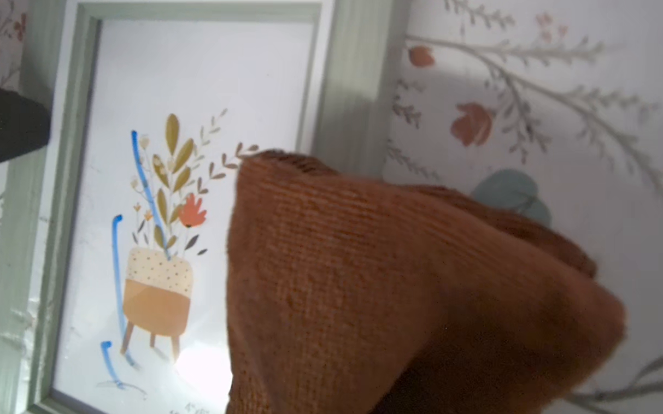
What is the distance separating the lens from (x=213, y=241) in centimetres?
13.2

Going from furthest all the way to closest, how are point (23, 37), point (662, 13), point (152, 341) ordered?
point (23, 37), point (152, 341), point (662, 13)

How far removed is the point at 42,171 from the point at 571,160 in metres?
0.188

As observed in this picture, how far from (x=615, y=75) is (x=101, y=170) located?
17.6 centimetres

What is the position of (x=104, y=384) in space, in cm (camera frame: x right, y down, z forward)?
(-9.4, 6.8, 14.8)

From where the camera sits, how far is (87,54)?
14.7 centimetres

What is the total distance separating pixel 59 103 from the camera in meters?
0.143

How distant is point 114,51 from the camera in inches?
5.77

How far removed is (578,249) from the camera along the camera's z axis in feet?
0.322

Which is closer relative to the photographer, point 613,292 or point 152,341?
point 613,292

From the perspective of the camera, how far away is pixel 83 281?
5.93 inches

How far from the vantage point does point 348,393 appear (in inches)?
2.73

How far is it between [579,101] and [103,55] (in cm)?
17.0

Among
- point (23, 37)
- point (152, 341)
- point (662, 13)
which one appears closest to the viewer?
point (662, 13)

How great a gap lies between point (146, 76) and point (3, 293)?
4.27 inches

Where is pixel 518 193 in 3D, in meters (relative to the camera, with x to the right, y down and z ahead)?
(0.052, -0.004, 0.104)

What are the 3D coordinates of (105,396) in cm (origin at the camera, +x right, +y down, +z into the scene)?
(-9.3, 7.3, 14.7)

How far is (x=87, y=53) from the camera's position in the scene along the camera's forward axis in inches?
5.79

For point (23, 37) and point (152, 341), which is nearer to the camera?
point (152, 341)

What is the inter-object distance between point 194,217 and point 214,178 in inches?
0.62

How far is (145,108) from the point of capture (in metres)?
0.141

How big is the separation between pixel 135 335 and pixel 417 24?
146mm

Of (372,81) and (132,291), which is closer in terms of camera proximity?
(372,81)
